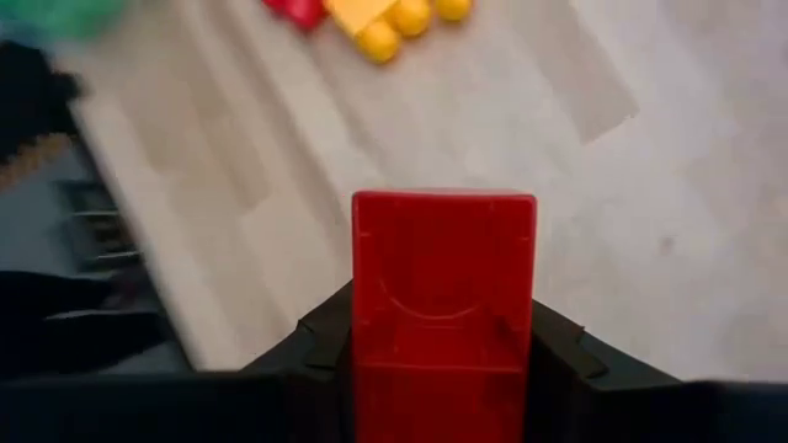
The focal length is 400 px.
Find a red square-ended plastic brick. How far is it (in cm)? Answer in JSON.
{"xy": [443, 295], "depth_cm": 7.4}
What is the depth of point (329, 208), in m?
0.34
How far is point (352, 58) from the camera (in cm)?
33.4
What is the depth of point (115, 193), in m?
0.37
